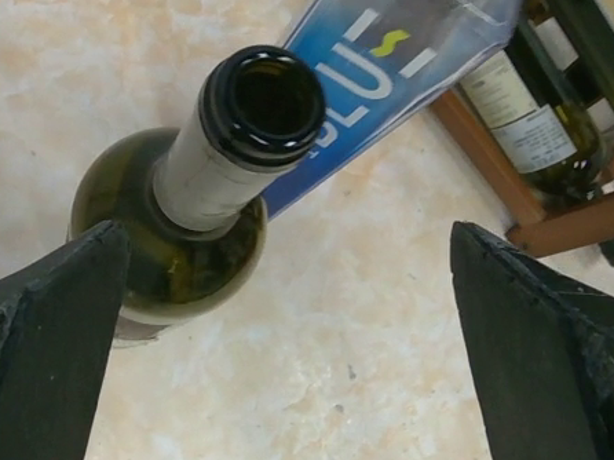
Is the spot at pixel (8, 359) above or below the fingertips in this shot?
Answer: The spot at pixel (8, 359) appears below the fingertips in the shot.
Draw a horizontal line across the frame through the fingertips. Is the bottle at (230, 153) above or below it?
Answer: In the frame, the bottle at (230, 153) is above the fingertips.
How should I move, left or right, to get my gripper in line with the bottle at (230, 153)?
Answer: In the photo, the bottle at (230, 153) is found to the left of the gripper.
